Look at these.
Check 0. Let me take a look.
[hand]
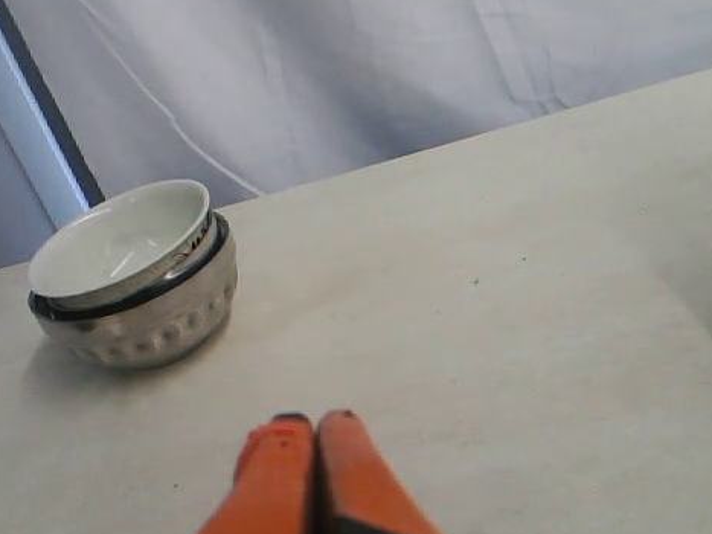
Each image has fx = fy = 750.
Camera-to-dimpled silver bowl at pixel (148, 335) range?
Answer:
45.4 cm
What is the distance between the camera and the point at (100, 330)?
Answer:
44.5 cm
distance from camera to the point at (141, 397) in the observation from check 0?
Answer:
47.8 cm
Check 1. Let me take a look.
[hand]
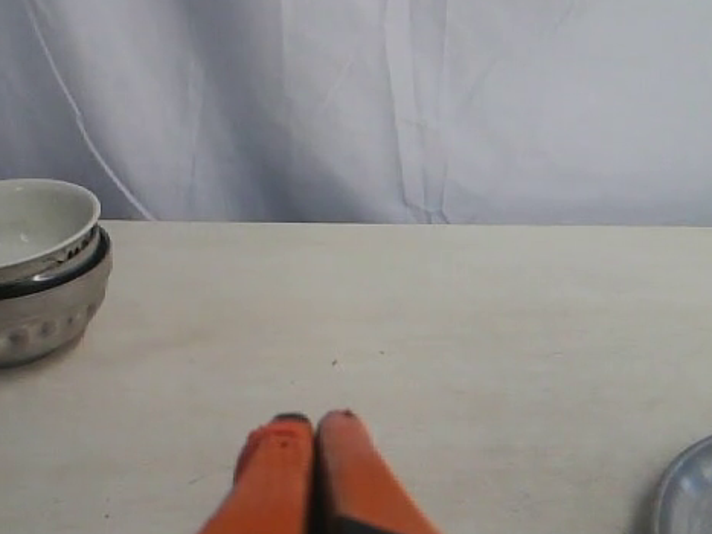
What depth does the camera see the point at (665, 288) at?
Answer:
65.4 cm
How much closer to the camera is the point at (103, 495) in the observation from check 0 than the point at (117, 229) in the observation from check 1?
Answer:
26.7 cm
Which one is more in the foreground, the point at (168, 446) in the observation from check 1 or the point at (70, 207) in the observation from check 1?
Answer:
The point at (168, 446) in the observation from check 1
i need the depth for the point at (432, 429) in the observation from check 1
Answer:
45.1 cm
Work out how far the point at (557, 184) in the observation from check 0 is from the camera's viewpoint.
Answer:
58.4 cm
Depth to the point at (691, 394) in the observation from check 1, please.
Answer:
51.1 cm
